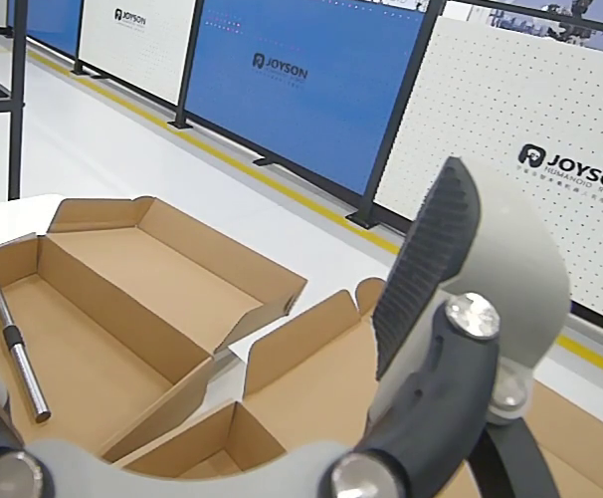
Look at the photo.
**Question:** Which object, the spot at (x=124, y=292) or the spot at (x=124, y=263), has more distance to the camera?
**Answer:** The spot at (x=124, y=263)

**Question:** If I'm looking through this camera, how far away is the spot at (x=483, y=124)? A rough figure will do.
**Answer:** Approx. 180 cm

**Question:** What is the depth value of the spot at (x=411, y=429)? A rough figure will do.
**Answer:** Approx. 8 cm

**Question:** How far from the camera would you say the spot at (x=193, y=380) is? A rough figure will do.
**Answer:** Approx. 51 cm

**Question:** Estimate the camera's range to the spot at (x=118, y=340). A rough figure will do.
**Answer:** Approx. 60 cm

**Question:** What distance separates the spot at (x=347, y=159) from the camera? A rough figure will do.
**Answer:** Approx. 218 cm

